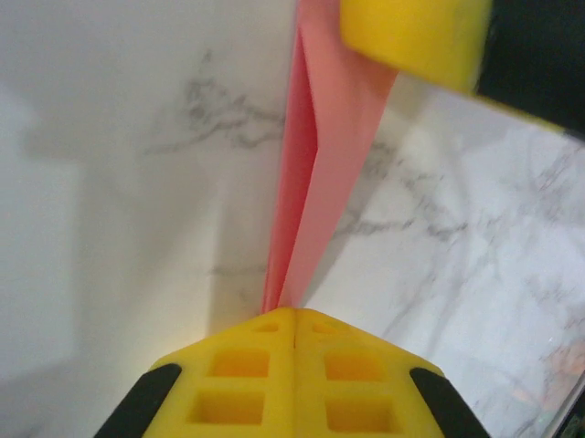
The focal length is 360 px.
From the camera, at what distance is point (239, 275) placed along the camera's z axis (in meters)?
0.08

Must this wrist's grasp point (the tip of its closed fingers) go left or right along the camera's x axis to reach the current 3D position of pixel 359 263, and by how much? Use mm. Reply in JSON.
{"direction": "right", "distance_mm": 20}

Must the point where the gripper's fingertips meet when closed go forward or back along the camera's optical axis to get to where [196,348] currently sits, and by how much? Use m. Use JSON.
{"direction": "back", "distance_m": 0.025}

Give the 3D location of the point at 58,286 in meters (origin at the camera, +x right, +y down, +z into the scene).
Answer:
(-0.040, 0.012, 0.061)

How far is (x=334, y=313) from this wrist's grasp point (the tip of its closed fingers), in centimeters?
1.6

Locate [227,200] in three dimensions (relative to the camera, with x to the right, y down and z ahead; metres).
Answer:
(-0.014, -0.004, 0.078)

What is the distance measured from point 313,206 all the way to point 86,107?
0.06 meters

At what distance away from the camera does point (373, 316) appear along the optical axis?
0.12 m

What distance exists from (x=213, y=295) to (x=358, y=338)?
0.107 ft

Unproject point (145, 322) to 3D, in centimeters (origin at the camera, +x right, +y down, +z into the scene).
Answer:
(-2.9, 2.1, 7.1)

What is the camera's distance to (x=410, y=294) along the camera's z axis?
5.11 inches

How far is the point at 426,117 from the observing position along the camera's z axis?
4.67 inches

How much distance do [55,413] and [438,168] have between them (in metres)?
0.13

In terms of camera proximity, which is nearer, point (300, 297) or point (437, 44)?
point (437, 44)

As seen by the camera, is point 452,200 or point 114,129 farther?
point 452,200

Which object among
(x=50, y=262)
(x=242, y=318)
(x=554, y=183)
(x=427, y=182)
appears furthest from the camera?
(x=554, y=183)

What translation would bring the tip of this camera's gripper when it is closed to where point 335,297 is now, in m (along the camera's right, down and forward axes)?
(0.012, -0.006, 0.010)

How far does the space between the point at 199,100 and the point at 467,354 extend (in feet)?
0.55

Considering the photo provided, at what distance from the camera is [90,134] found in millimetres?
60

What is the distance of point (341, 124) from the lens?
94 mm

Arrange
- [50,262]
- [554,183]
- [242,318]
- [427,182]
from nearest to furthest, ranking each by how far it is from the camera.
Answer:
[50,262]
[242,318]
[427,182]
[554,183]

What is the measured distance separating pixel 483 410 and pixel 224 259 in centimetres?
19.2

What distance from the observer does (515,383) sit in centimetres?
22.0

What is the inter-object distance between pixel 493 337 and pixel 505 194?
7.6 centimetres

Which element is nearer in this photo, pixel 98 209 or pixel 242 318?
pixel 98 209

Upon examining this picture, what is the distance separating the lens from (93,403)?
67 mm

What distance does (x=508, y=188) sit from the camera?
0.552 feet
